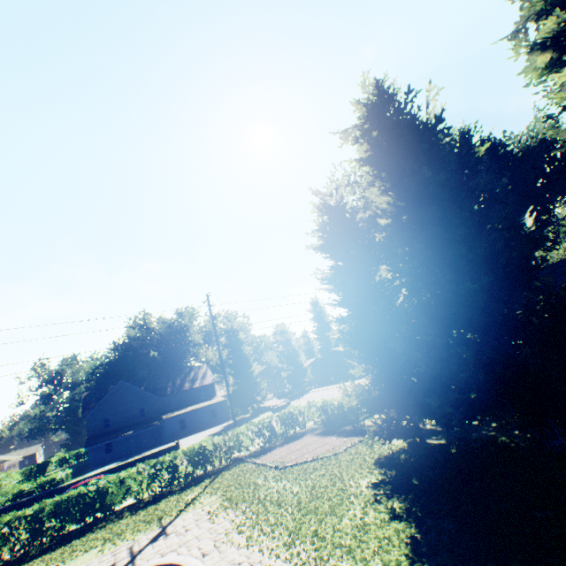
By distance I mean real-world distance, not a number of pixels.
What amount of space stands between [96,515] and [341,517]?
13.4m

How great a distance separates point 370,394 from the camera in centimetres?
1219

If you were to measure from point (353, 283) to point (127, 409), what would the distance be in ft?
159

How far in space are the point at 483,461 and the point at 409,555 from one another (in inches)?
175

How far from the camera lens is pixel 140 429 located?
4166 centimetres

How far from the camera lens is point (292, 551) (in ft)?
22.9

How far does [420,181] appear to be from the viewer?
984 cm

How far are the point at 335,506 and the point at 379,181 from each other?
1060 cm

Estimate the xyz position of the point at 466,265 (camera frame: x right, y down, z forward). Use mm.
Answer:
(5426, -510, 8367)

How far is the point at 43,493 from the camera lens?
24516mm

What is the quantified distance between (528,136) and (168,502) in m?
36.7

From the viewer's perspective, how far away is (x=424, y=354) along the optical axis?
9070 mm

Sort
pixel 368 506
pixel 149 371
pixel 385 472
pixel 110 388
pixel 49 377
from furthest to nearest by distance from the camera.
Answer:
pixel 49 377 → pixel 149 371 → pixel 110 388 → pixel 385 472 → pixel 368 506

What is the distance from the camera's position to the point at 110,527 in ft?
41.7

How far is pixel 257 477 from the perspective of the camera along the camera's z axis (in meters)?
13.4

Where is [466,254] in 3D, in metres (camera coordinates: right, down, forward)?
(5.19, -0.81, 8.00)

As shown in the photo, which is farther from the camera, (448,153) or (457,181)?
(448,153)

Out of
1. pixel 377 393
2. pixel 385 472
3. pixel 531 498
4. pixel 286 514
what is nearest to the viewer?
pixel 531 498

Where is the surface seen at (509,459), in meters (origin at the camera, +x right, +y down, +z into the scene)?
(6.46, 5.02, 8.05)

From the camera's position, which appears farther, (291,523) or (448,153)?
(448,153)

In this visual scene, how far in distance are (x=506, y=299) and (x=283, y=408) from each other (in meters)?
33.9

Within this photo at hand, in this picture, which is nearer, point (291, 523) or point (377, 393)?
point (291, 523)

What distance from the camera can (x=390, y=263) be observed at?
10836 mm
